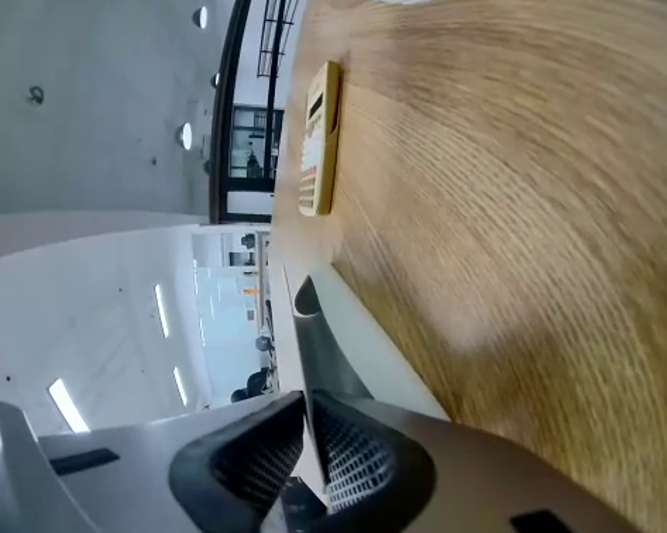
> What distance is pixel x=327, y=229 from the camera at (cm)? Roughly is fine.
Around 21 cm
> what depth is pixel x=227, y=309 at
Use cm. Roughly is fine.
Around 484 cm
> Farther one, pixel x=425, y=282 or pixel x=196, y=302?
Pixel x=196, y=302
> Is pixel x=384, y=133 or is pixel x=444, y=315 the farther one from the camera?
Pixel x=384, y=133
